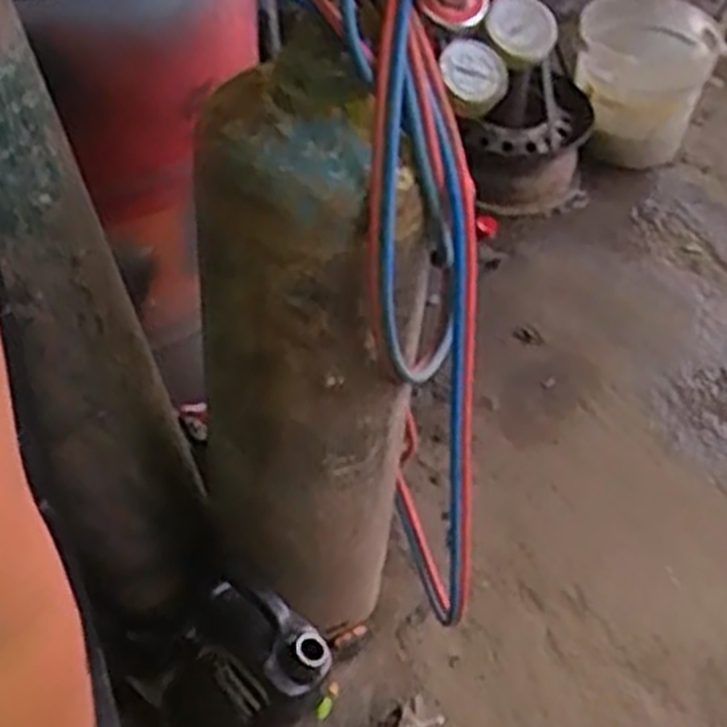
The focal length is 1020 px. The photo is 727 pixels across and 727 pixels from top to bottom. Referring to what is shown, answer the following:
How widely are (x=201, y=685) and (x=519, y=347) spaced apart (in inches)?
39.02

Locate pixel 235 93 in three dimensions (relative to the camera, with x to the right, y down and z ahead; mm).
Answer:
(-124, -263, 989)

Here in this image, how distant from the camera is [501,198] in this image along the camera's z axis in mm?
2281

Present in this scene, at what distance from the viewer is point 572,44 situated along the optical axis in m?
2.258

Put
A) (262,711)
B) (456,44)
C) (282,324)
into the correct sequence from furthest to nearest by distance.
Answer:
1. (262,711)
2. (282,324)
3. (456,44)

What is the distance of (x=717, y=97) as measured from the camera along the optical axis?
2.634 metres

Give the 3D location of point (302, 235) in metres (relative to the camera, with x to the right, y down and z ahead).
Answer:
(-0.058, -0.121, 0.964)

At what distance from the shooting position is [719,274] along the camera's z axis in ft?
7.027

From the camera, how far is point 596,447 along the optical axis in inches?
73.26

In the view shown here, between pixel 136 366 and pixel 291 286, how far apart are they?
0.321 meters

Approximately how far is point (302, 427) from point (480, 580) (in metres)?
0.599

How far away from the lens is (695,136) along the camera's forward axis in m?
2.638

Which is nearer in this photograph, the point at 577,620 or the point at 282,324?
the point at 282,324

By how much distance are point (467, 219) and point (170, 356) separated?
609 mm

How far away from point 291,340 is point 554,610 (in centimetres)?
78.4

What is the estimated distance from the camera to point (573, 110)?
2240 mm

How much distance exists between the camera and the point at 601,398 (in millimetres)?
1923

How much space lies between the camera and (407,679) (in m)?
1.501

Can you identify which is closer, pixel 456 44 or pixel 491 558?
pixel 456 44

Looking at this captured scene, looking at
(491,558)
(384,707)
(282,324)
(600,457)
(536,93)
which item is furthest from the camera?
(536,93)

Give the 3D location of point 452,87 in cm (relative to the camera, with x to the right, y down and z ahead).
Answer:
(8.3, -25.8, 94.9)

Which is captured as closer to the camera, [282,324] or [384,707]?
[282,324]

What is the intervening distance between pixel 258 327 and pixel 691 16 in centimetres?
172.9
